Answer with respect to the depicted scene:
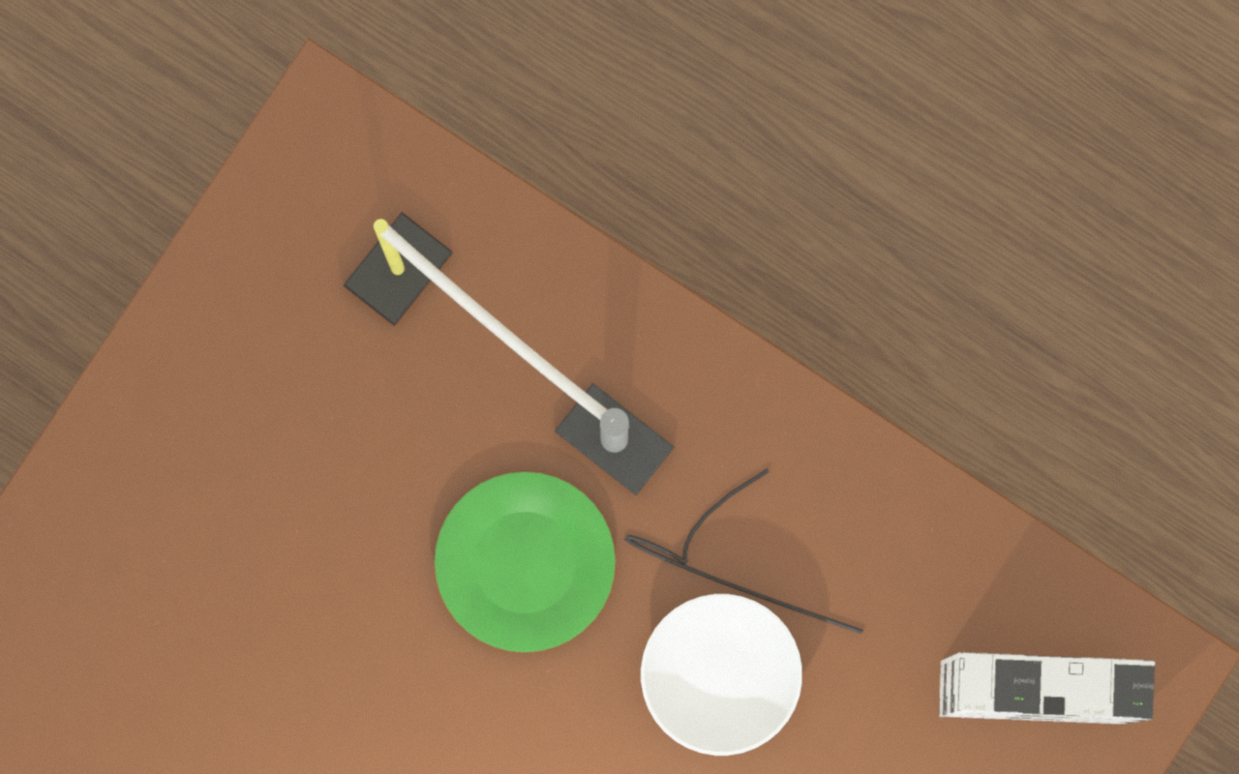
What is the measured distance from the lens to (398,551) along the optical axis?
532.2cm

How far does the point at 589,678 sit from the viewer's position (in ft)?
17.428

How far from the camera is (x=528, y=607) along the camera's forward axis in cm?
531.4

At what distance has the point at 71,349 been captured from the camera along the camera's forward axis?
6.252m

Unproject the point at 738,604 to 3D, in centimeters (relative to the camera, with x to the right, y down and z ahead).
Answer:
(12.2, 22.3, 528.5)

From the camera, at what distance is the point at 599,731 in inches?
208.96

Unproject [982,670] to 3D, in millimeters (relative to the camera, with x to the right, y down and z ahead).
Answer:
(354, 277, 5022)

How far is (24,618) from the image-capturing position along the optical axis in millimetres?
5316

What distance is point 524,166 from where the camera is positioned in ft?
20.574

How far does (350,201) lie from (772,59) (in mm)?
1061

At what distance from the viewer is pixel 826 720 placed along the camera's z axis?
530.9cm

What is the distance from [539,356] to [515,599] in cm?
33.6

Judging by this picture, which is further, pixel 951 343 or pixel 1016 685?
pixel 951 343

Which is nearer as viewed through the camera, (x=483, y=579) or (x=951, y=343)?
(x=483, y=579)

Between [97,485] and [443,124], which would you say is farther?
[443,124]

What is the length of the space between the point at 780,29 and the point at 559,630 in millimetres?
1227

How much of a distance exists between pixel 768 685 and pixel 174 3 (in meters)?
1.434
